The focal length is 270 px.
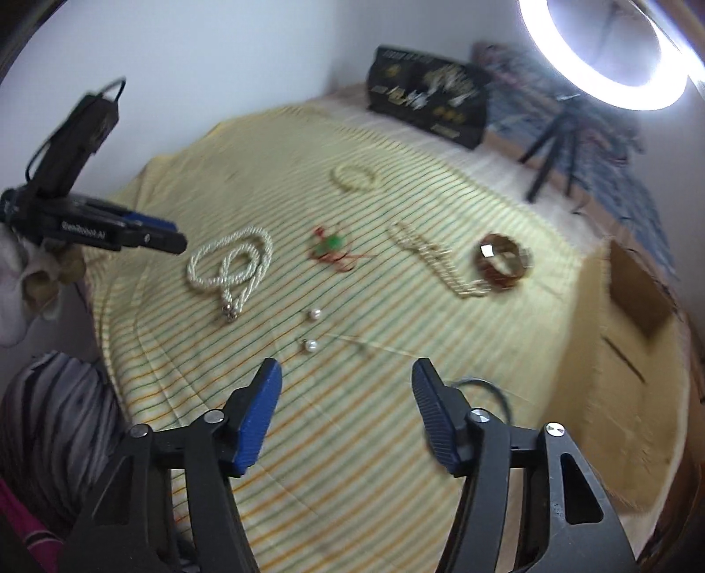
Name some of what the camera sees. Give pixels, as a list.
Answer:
- white wall (211, 57)

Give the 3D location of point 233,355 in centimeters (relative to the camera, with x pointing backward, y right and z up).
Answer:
(-19.0, -8.6, -4.7)

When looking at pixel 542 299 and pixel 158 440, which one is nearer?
pixel 158 440

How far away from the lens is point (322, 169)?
0.319 m

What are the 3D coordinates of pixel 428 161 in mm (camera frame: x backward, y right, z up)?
(-340, 115, 187)

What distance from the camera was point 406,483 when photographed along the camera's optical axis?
0.467 ft

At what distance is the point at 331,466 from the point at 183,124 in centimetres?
53.3

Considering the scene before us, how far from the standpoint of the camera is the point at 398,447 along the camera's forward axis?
0.513ft

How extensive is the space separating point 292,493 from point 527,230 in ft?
1.164

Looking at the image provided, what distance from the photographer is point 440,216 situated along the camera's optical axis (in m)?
0.277

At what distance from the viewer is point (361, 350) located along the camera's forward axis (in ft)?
0.637

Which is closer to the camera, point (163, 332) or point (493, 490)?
point (493, 490)

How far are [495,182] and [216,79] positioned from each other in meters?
0.499

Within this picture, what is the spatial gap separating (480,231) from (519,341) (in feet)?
0.425

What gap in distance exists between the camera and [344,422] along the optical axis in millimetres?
166

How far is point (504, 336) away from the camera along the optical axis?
0.650 ft

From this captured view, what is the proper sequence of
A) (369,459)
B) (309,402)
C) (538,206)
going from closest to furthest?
(369,459)
(309,402)
(538,206)

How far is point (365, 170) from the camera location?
1.048 ft
